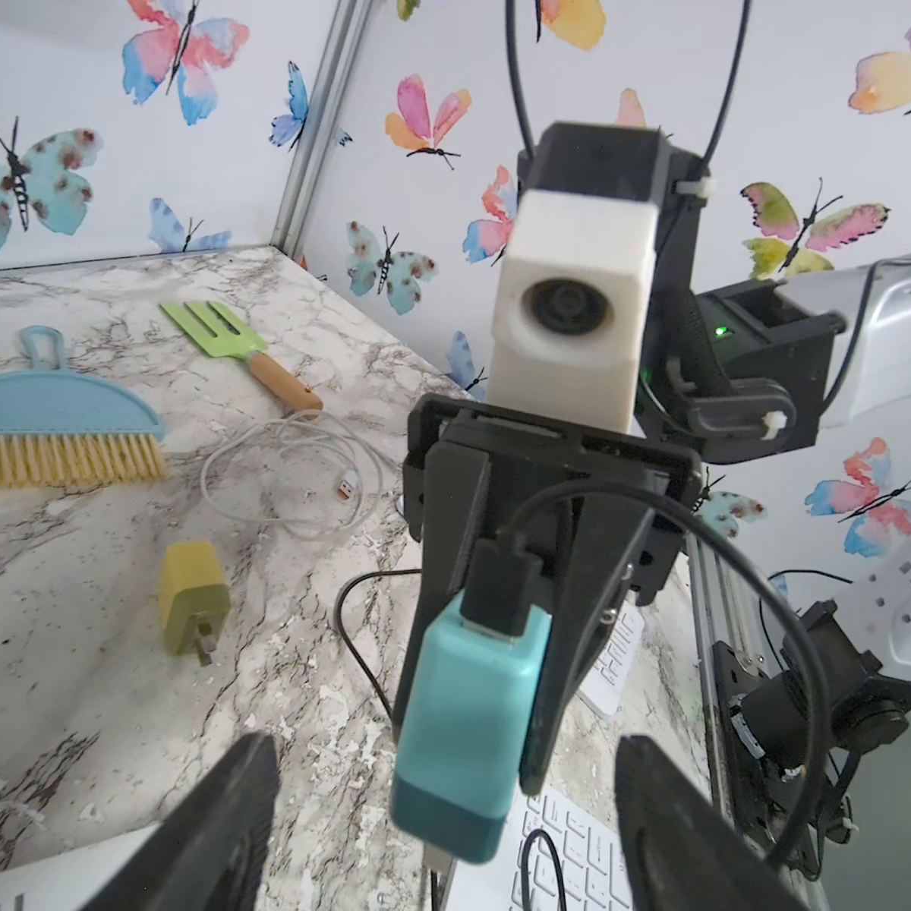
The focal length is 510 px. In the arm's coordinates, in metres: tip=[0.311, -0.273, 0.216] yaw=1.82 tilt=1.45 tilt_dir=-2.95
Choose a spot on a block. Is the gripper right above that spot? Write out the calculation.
Block: pixel (466, 727)
Where the gripper would land: (417, 780)
Gap right in the picture ≈ 0.006 m
Gap up in the picture ≈ 0.006 m
Picture right, in the arm's axes = (cos(yaw), sin(yaw)) = (cos(1.82), sin(1.82)) = (-0.247, 0.969)
Picture up, in the arm's axes = (-sin(yaw), cos(yaw)) = (-0.969, -0.247)
Move = gap right × picture right + gap up × picture up = 0.006 × (-0.247, 0.969) + 0.006 × (-0.969, -0.247) = (-0.007, 0.004) m
Goal = tip + move = (0.311, -0.273) + (-0.007, 0.004) = (0.304, -0.269) m
Distance to move = √((-0.007)² + 0.004²) = 0.008 m
Lined up (within 0.02 m)? 0.008 < 0.02, so yes
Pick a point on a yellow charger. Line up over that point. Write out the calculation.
Yellow charger: pixel (191, 597)
Where the gripper would land: (417, 780)
Gap right in the picture ≈ -0.070 m
Gap up in the picture ≈ 0.140 m
Picture right, in the arm's axes = (cos(yaw), sin(yaw)) = (cos(1.82), sin(1.82)) = (-0.247, 0.969)
Picture up, in the arm's axes = (-sin(yaw), cos(yaw)) = (-0.969, -0.247)
Move = gap right × picture right + gap up × picture up = -0.070 × (-0.247, 0.969) + 0.140 × (-0.969, -0.247) = (-0.118, -0.102) m
Goal = tip + move = (0.311, -0.273) + (-0.118, -0.102) = (0.193, -0.375) m
Distance to move = √((-0.118)² + (-0.102)²) = 0.156 m
Lined up before moving (within 0.02 m)? 0.156 ≥ 0.02, so no
